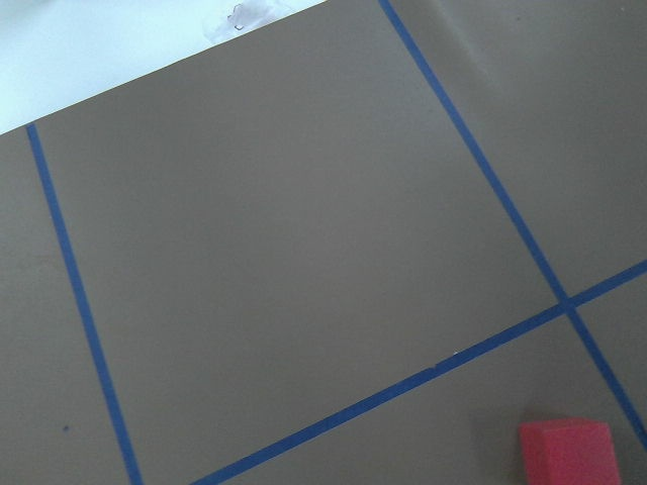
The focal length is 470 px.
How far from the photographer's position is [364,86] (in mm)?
493

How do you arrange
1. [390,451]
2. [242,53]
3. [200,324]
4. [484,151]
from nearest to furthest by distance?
[390,451]
[200,324]
[484,151]
[242,53]

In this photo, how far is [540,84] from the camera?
487mm

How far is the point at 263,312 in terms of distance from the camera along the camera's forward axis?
1.427 feet

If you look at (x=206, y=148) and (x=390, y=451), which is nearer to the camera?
(x=390, y=451)

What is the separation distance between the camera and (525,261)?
0.440 metres

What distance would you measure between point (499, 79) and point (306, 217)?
251mm

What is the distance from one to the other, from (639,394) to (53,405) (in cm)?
51.7

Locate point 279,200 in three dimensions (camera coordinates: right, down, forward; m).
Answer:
(-0.043, -0.043, 0.463)

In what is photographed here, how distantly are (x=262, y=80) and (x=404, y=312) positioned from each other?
28.3 cm

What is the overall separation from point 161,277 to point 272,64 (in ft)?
0.827

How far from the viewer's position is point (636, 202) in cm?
45.1

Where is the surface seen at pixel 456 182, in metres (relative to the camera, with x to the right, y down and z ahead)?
(0.131, -0.061, 0.462)

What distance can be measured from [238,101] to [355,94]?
123mm

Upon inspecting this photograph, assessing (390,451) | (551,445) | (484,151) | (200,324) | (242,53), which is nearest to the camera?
(551,445)

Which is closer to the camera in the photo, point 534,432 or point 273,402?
point 534,432

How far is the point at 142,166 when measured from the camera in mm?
476

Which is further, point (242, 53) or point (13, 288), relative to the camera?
point (242, 53)

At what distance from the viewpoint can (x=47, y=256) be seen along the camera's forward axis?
45.4cm

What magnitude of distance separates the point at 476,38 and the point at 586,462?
0.415 metres

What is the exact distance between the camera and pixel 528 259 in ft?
1.445

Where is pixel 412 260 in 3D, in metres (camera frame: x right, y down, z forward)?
(0.084, 0.015, 0.443)

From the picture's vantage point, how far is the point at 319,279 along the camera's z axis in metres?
0.441
